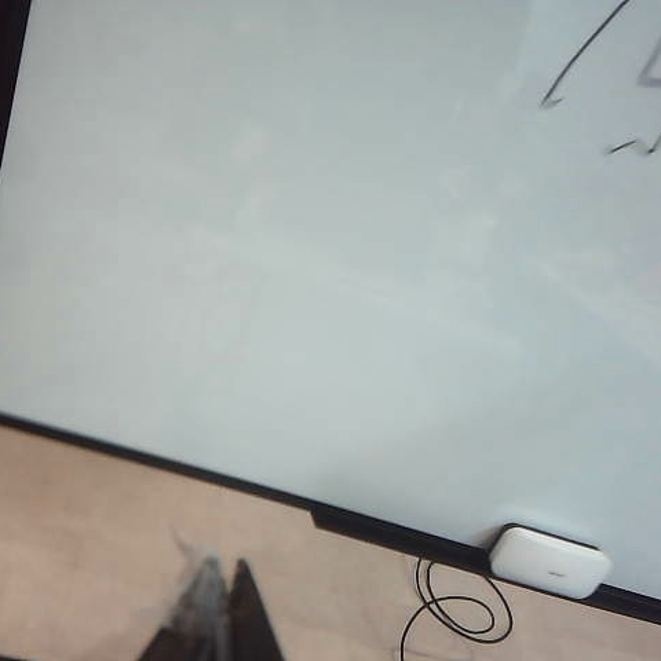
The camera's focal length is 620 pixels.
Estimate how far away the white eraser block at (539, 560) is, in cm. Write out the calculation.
Real span ≈ 12.6 cm
Edges: (493, 547), (603, 579)
Apparent span = √((603 − 493)² + (579 − 547)²) = 115 px
Distance = focal length × real span ÷ apparent span = 620 × 12.6 ÷ 115 = 67.9 cm
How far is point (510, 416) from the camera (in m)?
0.634
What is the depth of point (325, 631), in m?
1.410
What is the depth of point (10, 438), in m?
1.609
